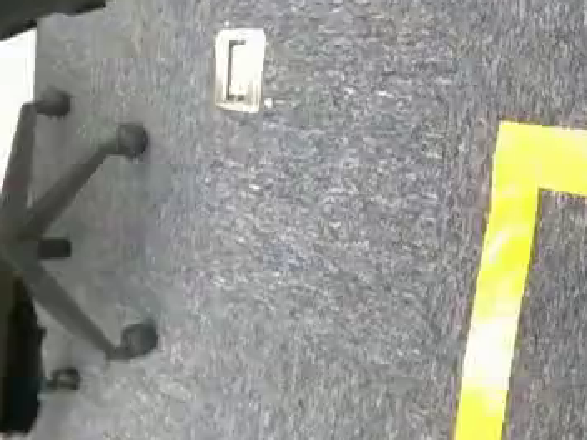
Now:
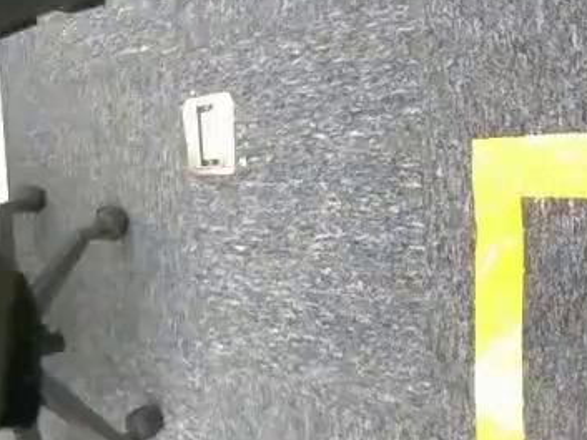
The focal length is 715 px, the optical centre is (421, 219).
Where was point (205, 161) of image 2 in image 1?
[231, 95]
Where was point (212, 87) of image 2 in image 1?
[247, 21]
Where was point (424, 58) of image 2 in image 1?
[464, 31]
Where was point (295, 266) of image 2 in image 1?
[305, 215]
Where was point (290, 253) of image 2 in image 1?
[302, 201]
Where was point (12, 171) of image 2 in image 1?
[40, 72]
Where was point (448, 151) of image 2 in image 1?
[474, 128]
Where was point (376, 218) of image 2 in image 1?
[392, 182]
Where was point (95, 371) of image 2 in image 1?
[98, 281]
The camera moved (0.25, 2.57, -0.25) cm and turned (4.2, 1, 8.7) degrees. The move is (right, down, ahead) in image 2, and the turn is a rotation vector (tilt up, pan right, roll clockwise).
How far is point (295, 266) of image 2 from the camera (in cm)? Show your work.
Same point in image 1: (305, 215)
Lens distortion: small
Without the rotation = (305, 215) rotated by (-4.2, -1, -8.7) degrees = (297, 286)
Shift in y = 286 - 266 = 20 px
Pixels from centre = 286 - 219 = 67 px
Depth = (focal length * move down - pixels from centre * move ahead) / shift = (715 * 2.57 - 67 * (-0.25)) / 20 = (1837.55 - (-16.75)) / 20 = 1854.3 / 20 = 92.7 cm
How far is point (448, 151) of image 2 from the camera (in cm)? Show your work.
Same point in image 1: (474, 128)
Lens distortion: small
Without the rotation = (474, 128) rotated by (-4.2, -1, -8.7) degrees = (451, 175)
Shift in y = 175 - 151 = 24 px
Pixels from centre = 175 - 219 = -44 px
Depth = (focal length * move down - pixels from centre * move ahead) / shift = (715 * 2.57 - (-44) * (-0.25)) / 24 = (1837.55 - 11) / 24 = 1826.55 / 24 = 76.1 cm
